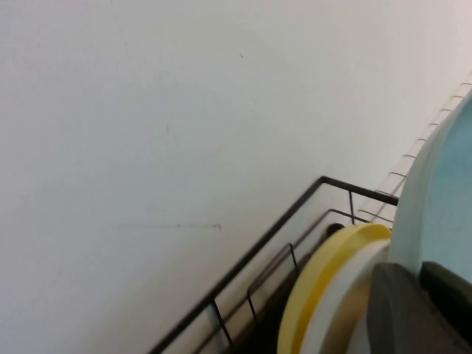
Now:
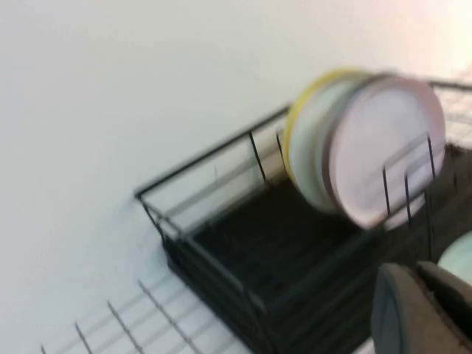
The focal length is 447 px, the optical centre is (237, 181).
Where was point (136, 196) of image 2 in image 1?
out of view
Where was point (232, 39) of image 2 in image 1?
[216, 218]
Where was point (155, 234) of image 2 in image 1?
out of view
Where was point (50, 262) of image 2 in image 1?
out of view
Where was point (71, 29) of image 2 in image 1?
out of view
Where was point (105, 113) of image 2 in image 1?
out of view
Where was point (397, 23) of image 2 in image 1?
[387, 139]
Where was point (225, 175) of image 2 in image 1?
out of view
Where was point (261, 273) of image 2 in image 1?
out of view
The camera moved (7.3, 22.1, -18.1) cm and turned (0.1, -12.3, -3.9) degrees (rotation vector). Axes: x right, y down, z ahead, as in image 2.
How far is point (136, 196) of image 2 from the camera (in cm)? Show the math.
Same point in image 1: out of view, so can't triangulate
Estimated depth ≈ 57.3 cm
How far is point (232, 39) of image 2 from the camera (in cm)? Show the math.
Same point in image 1: (216, 218)
Lens distortion: small
Corrected for the turn = (216, 218) rotated by (-0.1, 12.3, 3.9) degrees = (310, 221)
Parallax in y = 221 - 39 = 182 px
Pixels from centre = 221 - 181 = 40 px
Depth = (focal length * move down - pixels from centre * move ahead) / parallax = (447 * 22.1 - 40 * (-18.1)) / 182 = (9878.7 - (-724)) / 182 = 10602.7 / 182 = 58.3 cm
